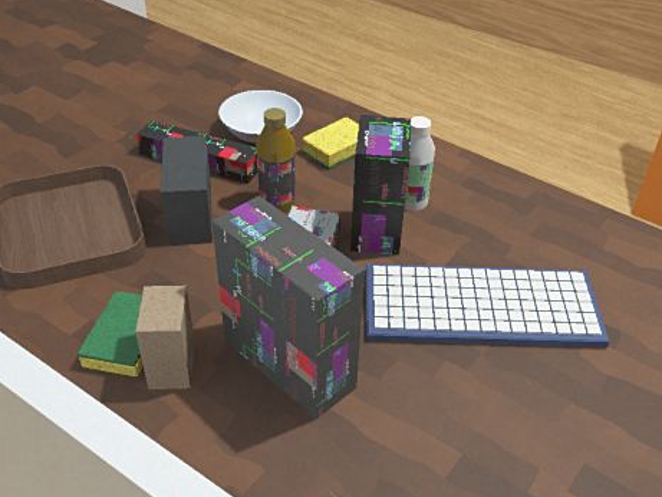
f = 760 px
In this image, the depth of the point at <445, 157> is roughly 125 cm.
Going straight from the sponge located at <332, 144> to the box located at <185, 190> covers 29 cm.
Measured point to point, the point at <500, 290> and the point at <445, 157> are 33 cm apart.
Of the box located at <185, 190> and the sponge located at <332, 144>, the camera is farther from the sponge.
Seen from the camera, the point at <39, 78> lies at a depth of 140 cm.
